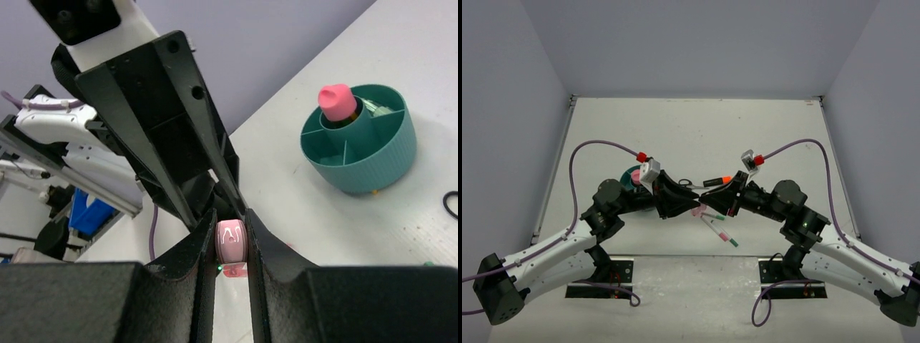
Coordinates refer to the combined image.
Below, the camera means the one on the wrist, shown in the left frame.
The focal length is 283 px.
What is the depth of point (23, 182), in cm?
129.4
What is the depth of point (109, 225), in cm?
90.4
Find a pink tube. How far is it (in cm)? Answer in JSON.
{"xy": [337, 101], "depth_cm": 35.2}
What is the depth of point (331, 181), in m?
0.421
